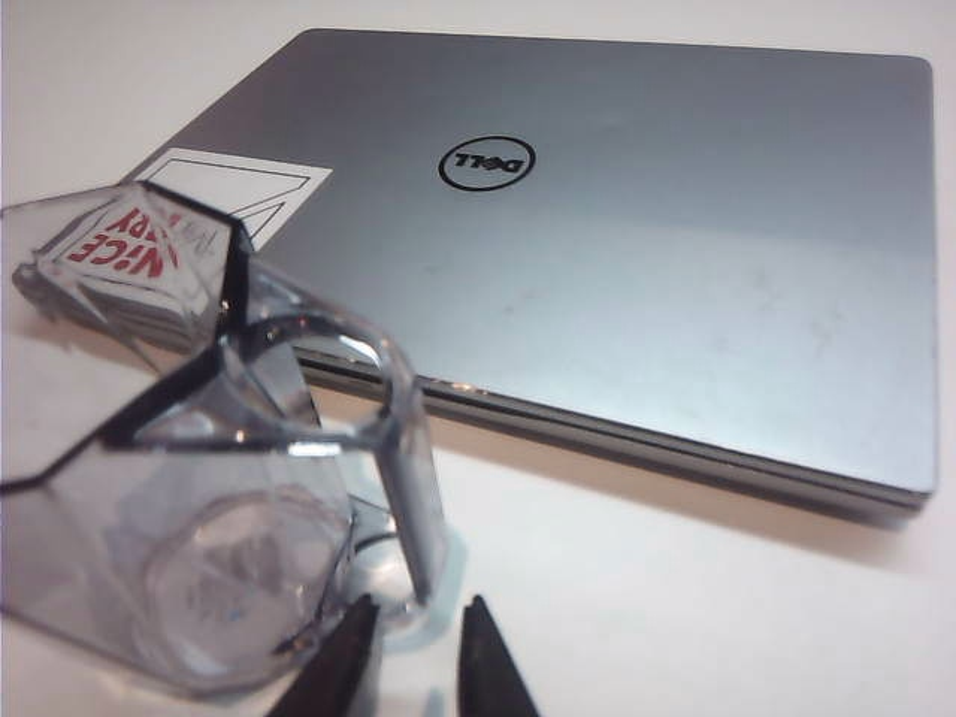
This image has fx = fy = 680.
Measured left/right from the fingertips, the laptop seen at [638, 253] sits 0.06 m to the right.
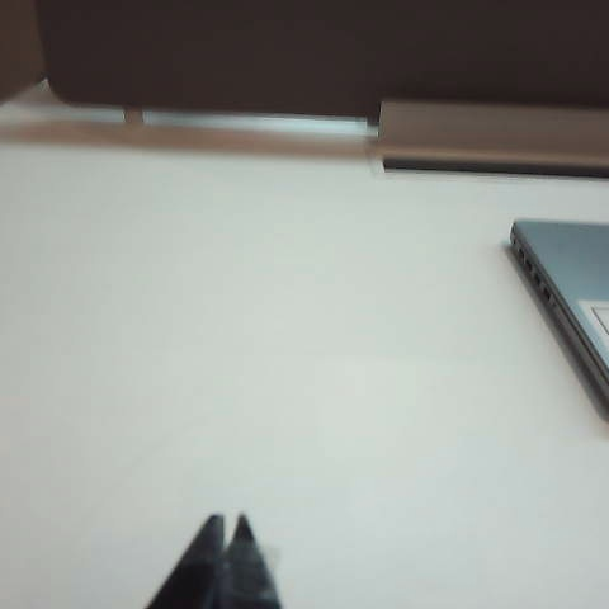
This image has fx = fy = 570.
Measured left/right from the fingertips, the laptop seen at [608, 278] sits 0.24 m to the right.
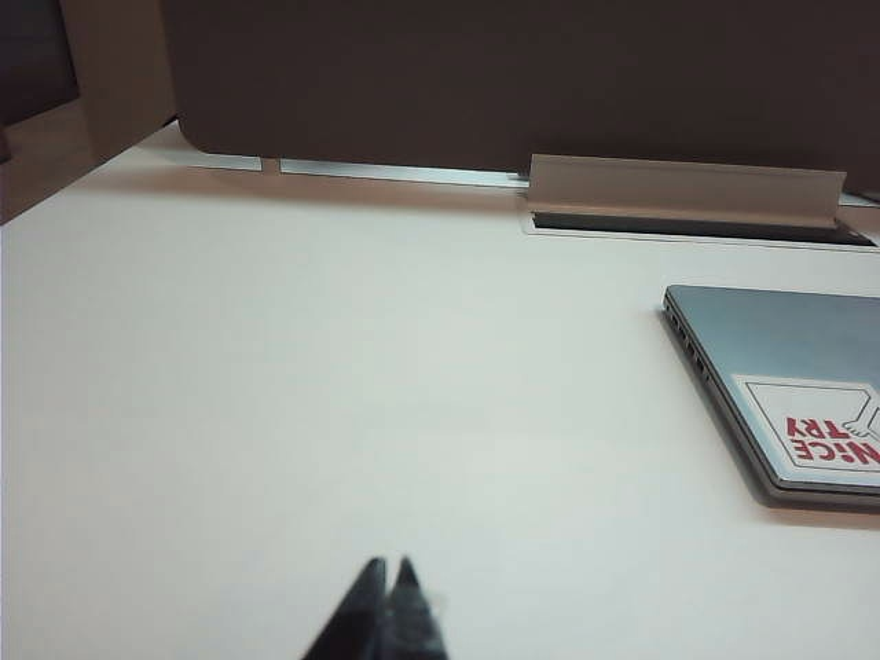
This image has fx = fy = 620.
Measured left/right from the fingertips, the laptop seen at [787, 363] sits 0.23 m to the right.
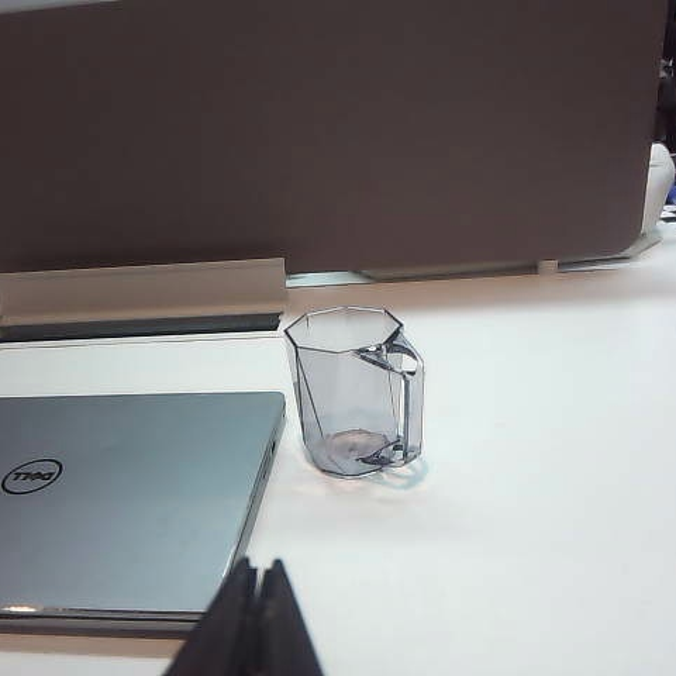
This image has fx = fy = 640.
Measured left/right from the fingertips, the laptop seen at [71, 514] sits 0.15 m to the left.
